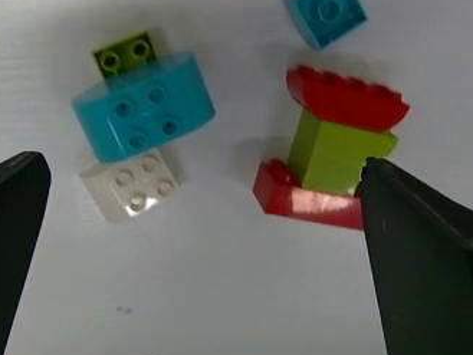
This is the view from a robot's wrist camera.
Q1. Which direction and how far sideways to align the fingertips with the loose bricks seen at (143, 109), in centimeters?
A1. Left by 2.9 centimeters.

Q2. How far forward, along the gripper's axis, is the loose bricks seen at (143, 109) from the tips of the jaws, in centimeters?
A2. 7.8 centimeters.

